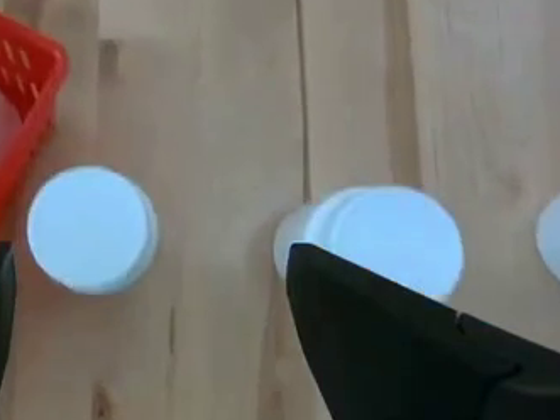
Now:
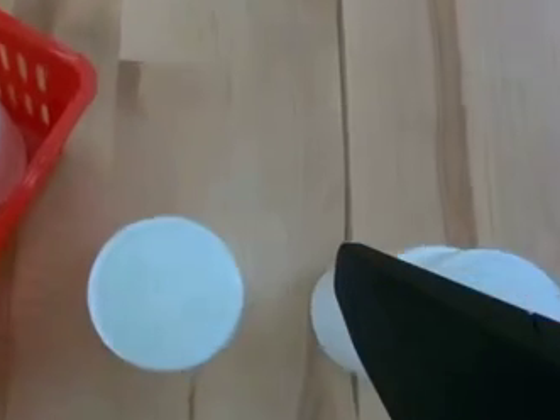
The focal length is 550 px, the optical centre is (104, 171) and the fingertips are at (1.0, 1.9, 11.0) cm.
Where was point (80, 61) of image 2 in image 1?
[55, 47]
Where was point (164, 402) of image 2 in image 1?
[149, 333]
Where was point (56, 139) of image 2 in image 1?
[40, 113]
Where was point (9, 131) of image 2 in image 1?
[0, 107]
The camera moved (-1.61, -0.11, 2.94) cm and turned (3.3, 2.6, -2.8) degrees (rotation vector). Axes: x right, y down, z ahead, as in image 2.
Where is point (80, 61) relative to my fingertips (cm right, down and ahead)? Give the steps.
Match in image 1: (55, 47)
Lens distortion: small
Corrected for the turn = (55, 47) rotated by (-3.3, -2.6, 2.8) degrees = (36, 77)
Parallax in x = 36 − 80 = -44 px
Pixels from centre = 36 − 104 = -68 px
Depth = (focal length × move right − pixels from centre × move ahead) ÷ parallax = (550 × (-1.61) − (-68) × 2.94) ÷ (-44) = (-885.5 − (-199.92)) ÷ (-44) = -685.58 ÷ (-44) = 15.6 cm
Right of the camera = (x − centre x) × depth ÷ focal length = (80 − 104) × 15.6 ÷ 550 = -0.7 cm
Down from the camera = (y − centre y) × depth ÷ focal length = (61 − 171) × 15.6 ÷ 550 = -3.1 cm
From the fingertips = (right, down, depth) − fingertips = (-0.7, -3.1, 15.6) − (1.0, 1.9, 11.0) = (-1.7, -5.0, 4.6) cm
Would the fingertips close on that exact spot? no
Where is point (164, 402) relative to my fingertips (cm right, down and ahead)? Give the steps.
Match in image 1: (149, 333)
Lens distortion: small
Corrected for the turn = (149, 333) rotated by (-3.3, -2.6, 2.8) degrees = (116, 369)
Parallax in x = 116 − 164 = -48 px
Pixels from centre = 116 − 104 = 12 px
Depth = (focal length × move right − pixels from centre × move ahead) ÷ parallax = (550 × (-1.61) − 12 × 2.94) ÷ (-48) = (-885.5 − 35.28) ÷ (-48) = -920.78 ÷ (-48) = 19.2 cm
Right of the camera = (x − centre x) × depth ÷ focal length = (164 − 104) × 19.2 ÷ 550 = 2.1 cm
Down from the camera = (y − centre y) × depth ÷ focal length = (402 − 171) × 19.2 ÷ 550 = 8.1 cm
From the fingertips = (right, down, depth) − fingertips = (2.1, 8.1, 19.2) − (1.0, 1.9, 11.0) = (1.1, 6.2, 8.2) cm
Would the fingertips close on that exact spot? no
